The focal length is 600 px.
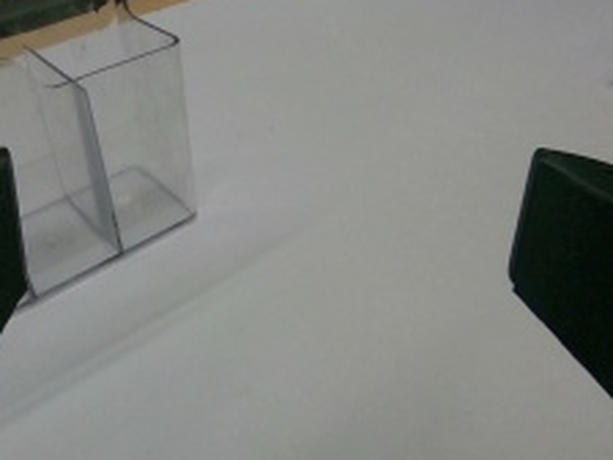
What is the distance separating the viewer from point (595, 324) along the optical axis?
8.9 cm

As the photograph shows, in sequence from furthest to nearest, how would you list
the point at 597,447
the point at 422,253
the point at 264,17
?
1. the point at 264,17
2. the point at 422,253
3. the point at 597,447

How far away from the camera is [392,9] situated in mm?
494

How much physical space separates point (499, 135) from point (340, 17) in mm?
204

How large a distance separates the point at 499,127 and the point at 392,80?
0.08m

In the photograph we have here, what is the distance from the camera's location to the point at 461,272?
254 mm

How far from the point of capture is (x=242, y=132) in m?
0.34

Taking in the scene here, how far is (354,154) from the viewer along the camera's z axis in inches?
12.72

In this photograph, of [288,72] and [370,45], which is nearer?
[288,72]

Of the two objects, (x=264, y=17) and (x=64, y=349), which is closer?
(x=64, y=349)

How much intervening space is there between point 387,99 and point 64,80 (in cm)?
21.8

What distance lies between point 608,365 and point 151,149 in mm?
188

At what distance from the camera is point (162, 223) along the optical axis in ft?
0.87

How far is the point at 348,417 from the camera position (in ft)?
0.66

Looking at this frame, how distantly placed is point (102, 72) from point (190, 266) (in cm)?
9.2

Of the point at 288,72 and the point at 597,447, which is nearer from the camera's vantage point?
the point at 597,447

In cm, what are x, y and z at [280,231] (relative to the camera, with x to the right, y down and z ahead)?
(-1.3, 0.0, 27.3)

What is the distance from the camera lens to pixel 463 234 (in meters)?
0.27

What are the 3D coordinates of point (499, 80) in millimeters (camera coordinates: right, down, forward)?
(120, -95, 389)

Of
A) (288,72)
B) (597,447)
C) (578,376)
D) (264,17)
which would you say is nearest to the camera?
(597,447)

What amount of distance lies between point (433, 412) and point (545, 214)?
4.83 inches

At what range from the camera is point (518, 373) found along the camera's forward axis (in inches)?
8.48

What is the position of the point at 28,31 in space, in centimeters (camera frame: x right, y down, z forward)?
(-11.7, -8.4, 23.4)
